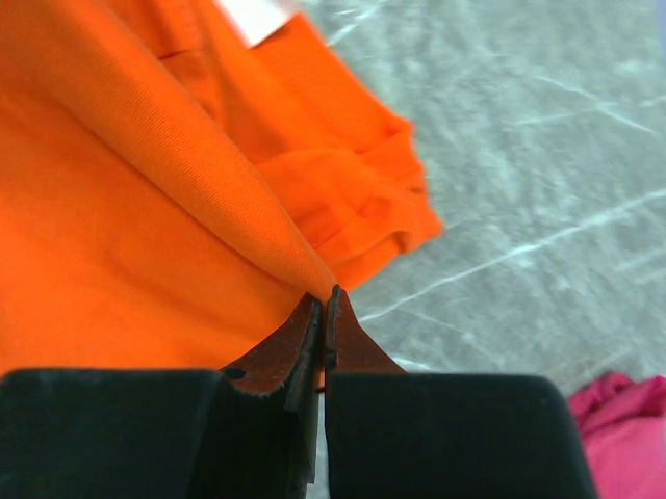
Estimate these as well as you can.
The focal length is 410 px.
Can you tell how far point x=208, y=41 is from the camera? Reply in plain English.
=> The camera is separated from point x=208, y=41 by 174mm.
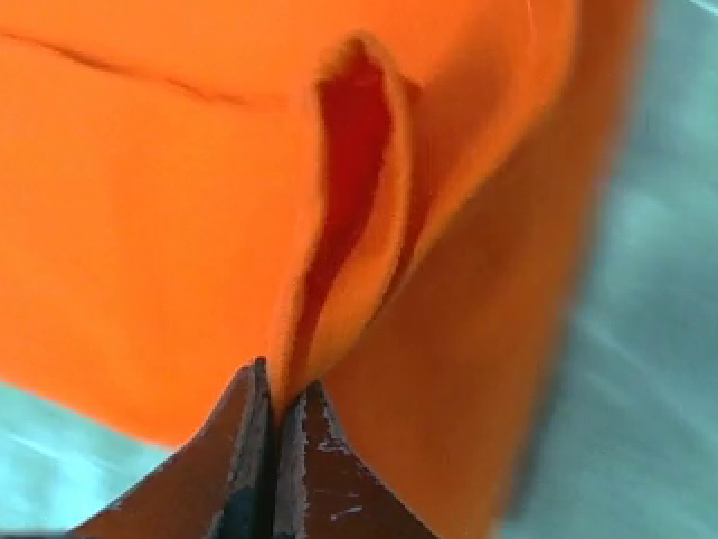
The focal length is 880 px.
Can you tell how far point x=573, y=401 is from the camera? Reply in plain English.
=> The camera is separated from point x=573, y=401 by 214mm.
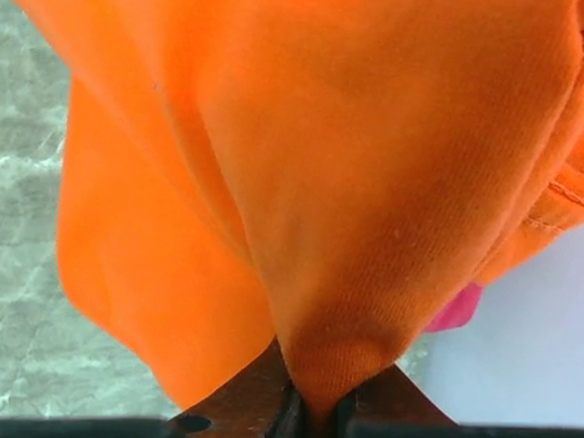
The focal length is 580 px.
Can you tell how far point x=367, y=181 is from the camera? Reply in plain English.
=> The camera is separated from point x=367, y=181 by 100mm.
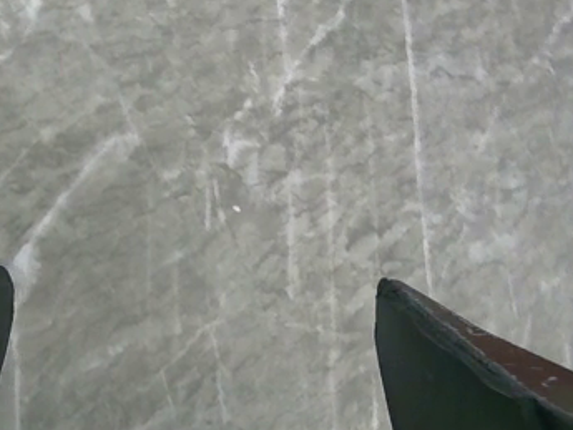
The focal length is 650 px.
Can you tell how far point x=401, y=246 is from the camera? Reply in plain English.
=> The camera is separated from point x=401, y=246 by 427mm.
